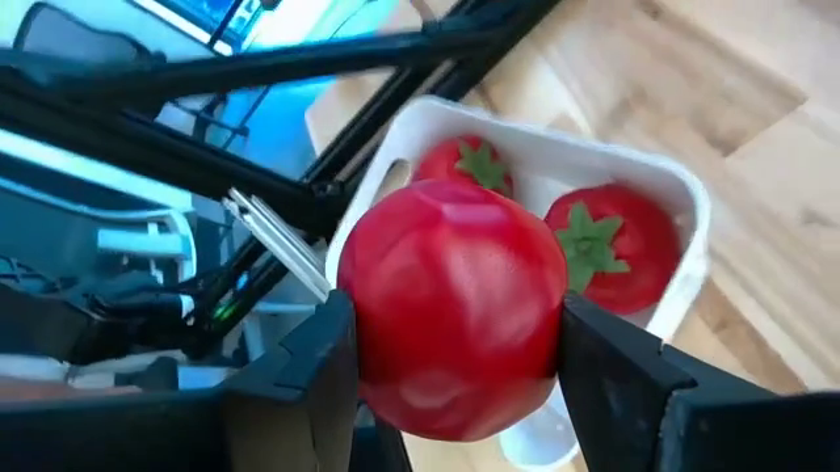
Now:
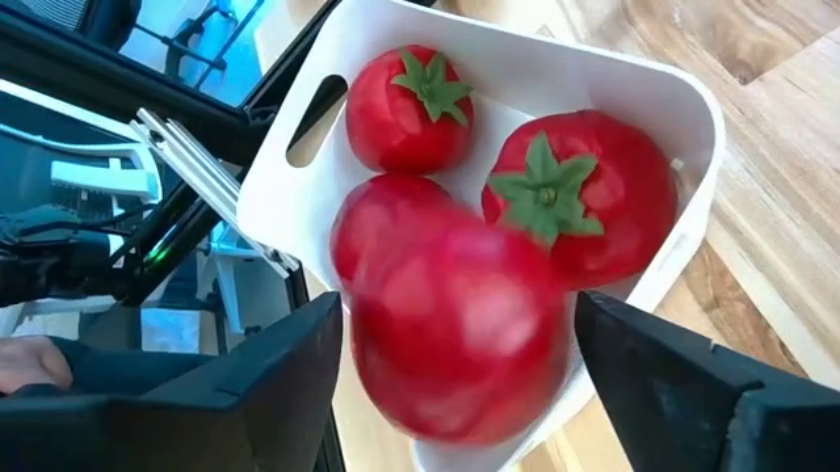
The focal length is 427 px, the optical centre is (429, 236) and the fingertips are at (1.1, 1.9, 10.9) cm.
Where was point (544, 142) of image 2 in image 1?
[581, 208]
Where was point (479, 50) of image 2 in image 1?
[518, 141]
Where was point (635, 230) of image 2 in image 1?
[653, 270]
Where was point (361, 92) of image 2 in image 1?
[425, 172]
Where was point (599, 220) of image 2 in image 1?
[626, 263]
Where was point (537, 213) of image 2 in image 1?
[577, 258]
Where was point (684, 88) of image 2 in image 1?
[678, 177]
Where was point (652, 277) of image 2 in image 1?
[667, 305]
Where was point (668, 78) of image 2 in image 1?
[666, 170]
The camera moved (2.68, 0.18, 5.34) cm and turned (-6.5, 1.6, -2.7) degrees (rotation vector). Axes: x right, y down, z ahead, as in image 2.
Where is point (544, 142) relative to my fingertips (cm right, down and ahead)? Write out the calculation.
In image 1: (581, 208)
Lens distortion: small
Corrected for the turn = (581, 208) rotated by (6.5, -1.6, 2.7) degrees = (572, 166)
Disparity in x = 572 − 544 = 28 px
Pixels from centre = 572 − 429 = 143 px
Depth = (focal length × move right − pixels from centre × move ahead) / disparity = (427 × 2.68 − 143 × 5.34) / 28 = (1144.36 − 763.62) / 28 = 380.74 / 28 = 13.6 cm
Right of the camera = (x − centre x) × depth / focal length = (544 − 429) × 13.6 / 427 = 3.7 cm
Down from the camera = (y − centre y) × depth / focal length = (142 − 236) × 13.6 / 427 = -3.0 cm
From the fingertips = (right, down, depth) − fingertips = (3.7, -3.0, 13.6) − (1.1, 1.9, 10.9) = (2.6, -4.9, 2.7) cm
Is that point where the fingertips would close? no
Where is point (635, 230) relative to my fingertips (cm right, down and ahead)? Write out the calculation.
In image 1: (653, 270)
Lens distortion: small
Corrected for the turn = (653, 270) rotated by (6.5, -1.6, 2.7) degrees = (636, 231)
Disparity in x = 636 − 635 = 1 px, too small to triangulate
Estimated depth ≈ 12.6 cm
Right of the camera = (x − centre x) × depth / focal length = (635 − 429) × 12.6 / 427 = 6.1 cm
Down from the camera = (y − centre y) × depth / focal length = (230 − 236) × 12.6 / 427 = -0.2 cm
From the fingertips = (right, down, depth) − fingertips = (6.1, -0.2, 12.6) − (1.1, 1.9, 10.9) = (5.0, -2.1, 1.7) cm
Is that point where the fingertips would close? no
